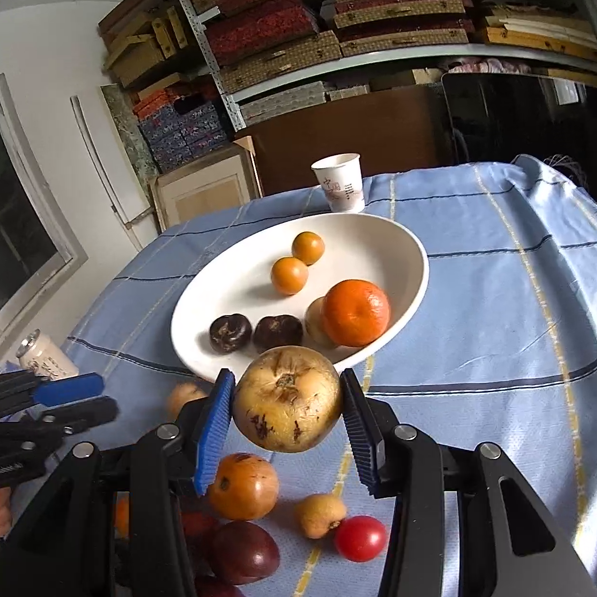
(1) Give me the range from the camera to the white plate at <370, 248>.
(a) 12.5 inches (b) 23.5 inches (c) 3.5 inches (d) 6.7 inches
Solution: a
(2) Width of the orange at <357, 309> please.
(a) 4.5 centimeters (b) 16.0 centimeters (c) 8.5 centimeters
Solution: a
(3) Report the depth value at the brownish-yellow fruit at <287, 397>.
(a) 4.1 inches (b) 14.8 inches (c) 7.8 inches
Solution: a
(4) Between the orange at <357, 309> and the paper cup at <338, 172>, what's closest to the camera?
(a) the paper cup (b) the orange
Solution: b
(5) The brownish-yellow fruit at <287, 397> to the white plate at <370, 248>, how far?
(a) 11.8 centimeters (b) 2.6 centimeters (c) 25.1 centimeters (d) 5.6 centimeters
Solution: c
